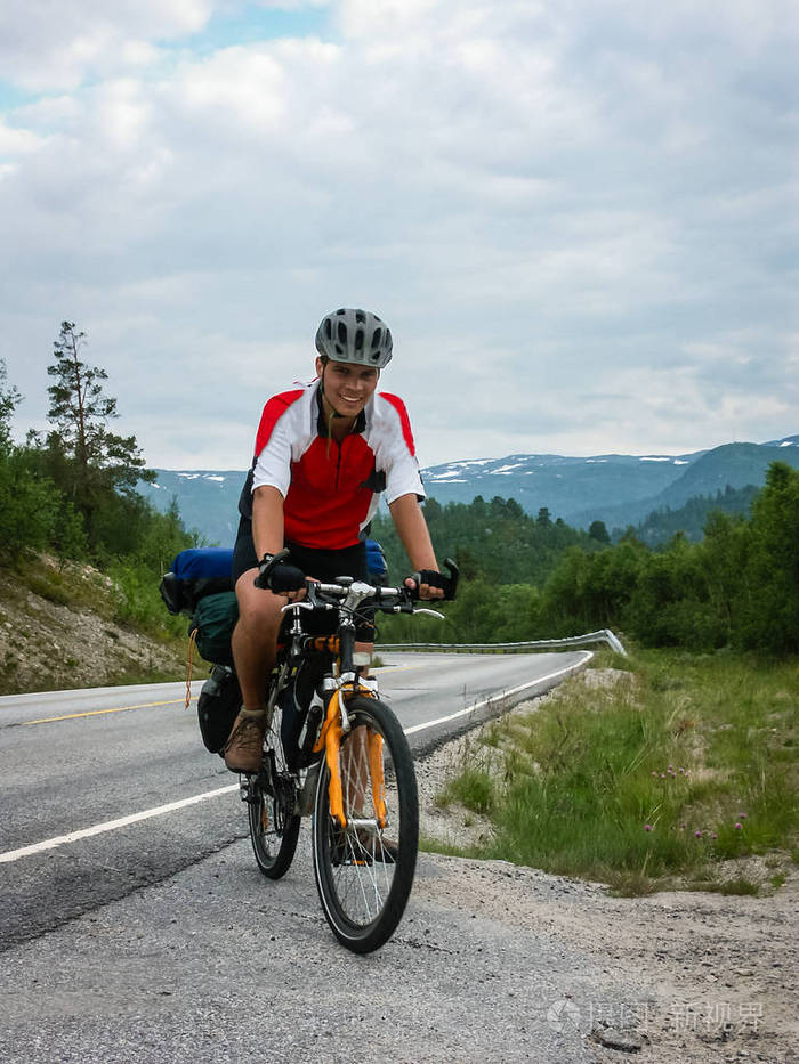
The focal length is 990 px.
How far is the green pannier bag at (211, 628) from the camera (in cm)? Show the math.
Opposite edges: (227, 590), (217, 665)
True size ≈ 33.2 cm
Size in the image = √((227 - 217)² + (665 - 590)²) = 76 px
Distance from the camera = focal length × true size / size in the image = 990 × 33.2 / 76 = 432.5 cm
